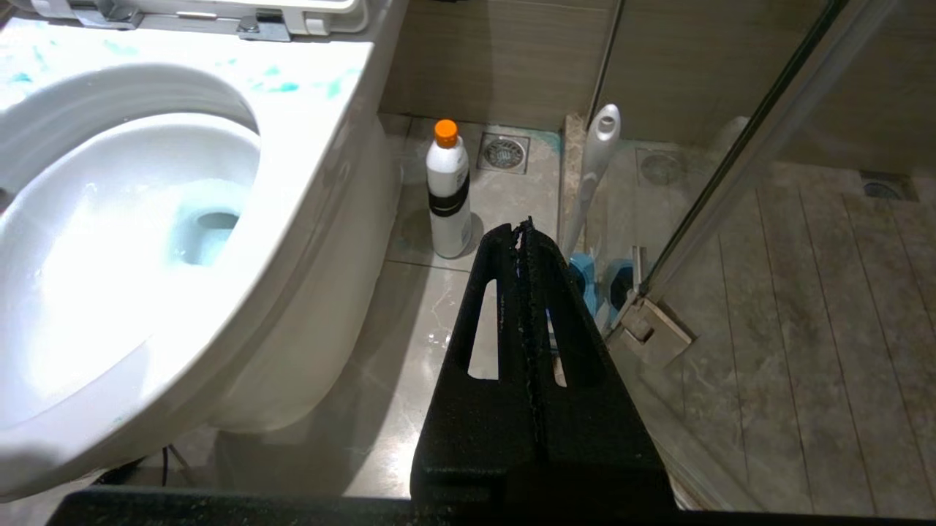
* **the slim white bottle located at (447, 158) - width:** 2.4 in
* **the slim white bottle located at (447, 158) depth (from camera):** 25.9 in
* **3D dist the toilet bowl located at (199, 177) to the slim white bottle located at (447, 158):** 12.4 in
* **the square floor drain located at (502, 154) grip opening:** 4.0 in
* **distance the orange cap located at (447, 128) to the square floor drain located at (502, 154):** 14.4 in
